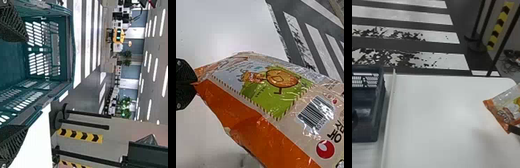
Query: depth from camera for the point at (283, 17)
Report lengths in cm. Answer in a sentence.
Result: I'd estimate 266 cm.
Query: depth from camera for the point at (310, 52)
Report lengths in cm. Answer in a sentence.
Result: I'd estimate 281 cm.
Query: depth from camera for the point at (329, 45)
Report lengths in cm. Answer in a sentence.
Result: I'd estimate 371 cm.
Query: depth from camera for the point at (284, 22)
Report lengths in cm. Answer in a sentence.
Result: I'd estimate 260 cm.
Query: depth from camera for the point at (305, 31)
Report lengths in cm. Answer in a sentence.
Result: I'd estimate 312 cm.
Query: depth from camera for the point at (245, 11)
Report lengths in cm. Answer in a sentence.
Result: I'd estimate 53 cm.
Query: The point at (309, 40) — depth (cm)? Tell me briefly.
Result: Roughly 302 cm from the viewpoint.
